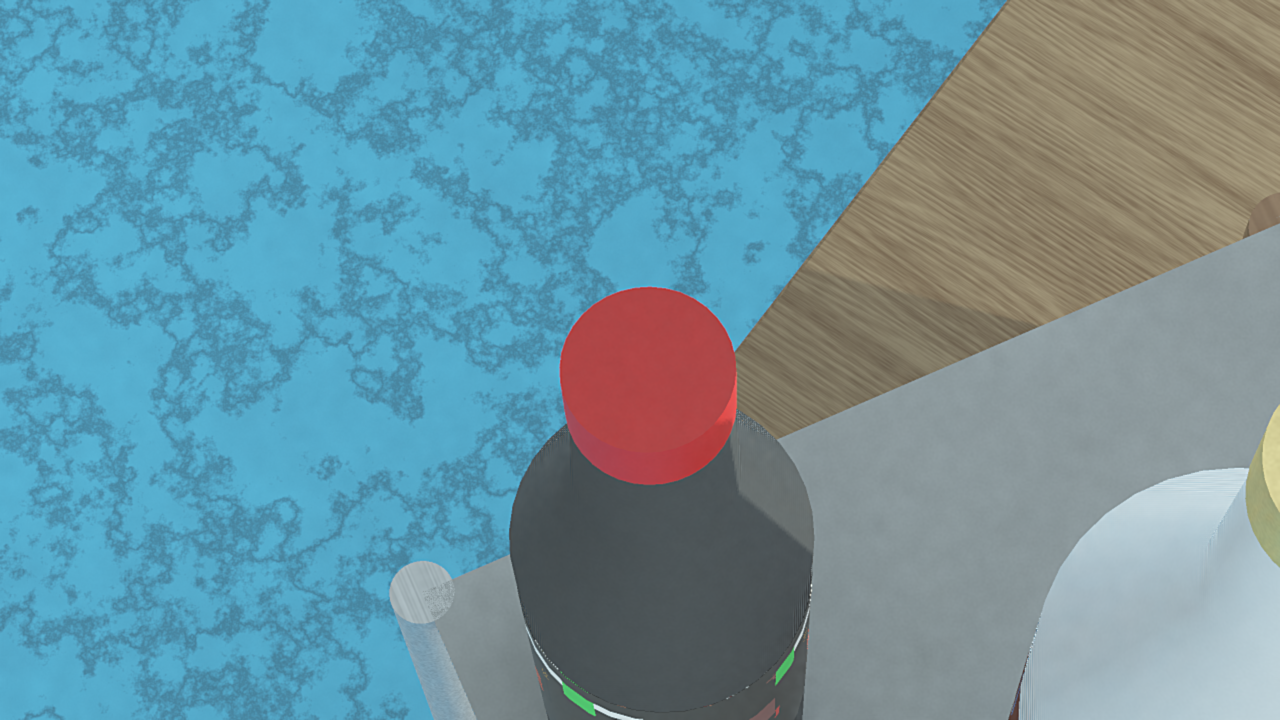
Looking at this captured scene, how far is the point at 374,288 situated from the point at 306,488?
16.5 cm

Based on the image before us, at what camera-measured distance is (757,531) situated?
60.4cm

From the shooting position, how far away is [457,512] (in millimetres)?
2374

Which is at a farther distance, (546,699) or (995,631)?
(995,631)

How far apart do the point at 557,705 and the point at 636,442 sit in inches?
6.11

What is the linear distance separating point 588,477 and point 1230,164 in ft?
3.141

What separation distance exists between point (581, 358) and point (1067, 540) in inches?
10.11

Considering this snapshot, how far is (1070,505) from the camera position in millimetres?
776

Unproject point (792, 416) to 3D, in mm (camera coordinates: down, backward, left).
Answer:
(25, -1442, -68)

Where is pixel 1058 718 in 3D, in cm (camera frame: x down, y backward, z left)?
(6.3, -56.3, -7.3)

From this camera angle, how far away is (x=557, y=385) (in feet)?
7.896

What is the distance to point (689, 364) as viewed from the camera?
1.789ft

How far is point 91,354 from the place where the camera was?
2427mm

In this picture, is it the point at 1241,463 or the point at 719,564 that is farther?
the point at 1241,463

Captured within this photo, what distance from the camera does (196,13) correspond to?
2.525m

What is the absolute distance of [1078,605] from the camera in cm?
56.1

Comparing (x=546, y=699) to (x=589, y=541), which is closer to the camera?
(x=589, y=541)
